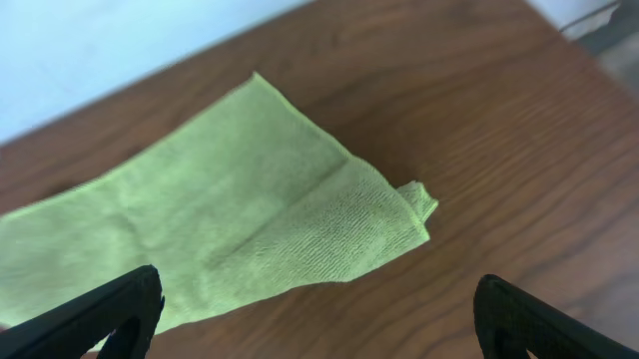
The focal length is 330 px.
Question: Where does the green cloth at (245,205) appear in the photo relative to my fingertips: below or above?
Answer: above

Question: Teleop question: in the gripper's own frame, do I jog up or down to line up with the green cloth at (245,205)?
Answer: down

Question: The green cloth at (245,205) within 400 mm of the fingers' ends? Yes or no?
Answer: yes

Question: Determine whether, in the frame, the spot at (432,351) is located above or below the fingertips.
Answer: below

